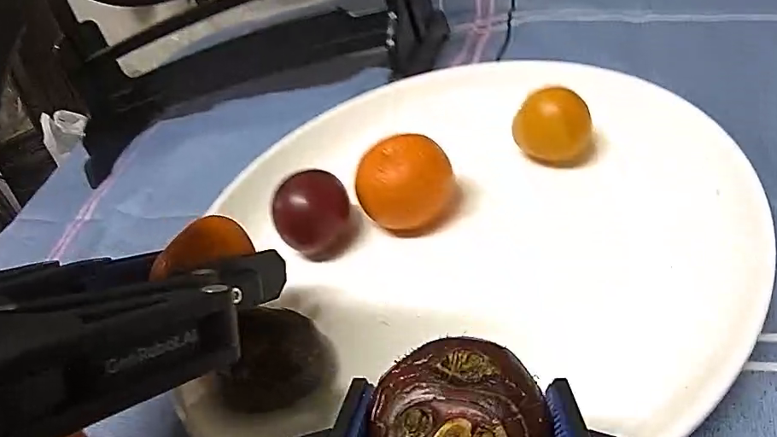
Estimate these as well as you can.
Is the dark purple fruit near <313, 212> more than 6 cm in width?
no

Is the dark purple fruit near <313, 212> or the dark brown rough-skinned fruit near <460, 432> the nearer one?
the dark brown rough-skinned fruit

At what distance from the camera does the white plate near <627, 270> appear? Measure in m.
0.203 m

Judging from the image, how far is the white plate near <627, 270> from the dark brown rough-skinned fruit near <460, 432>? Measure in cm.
12.4 cm

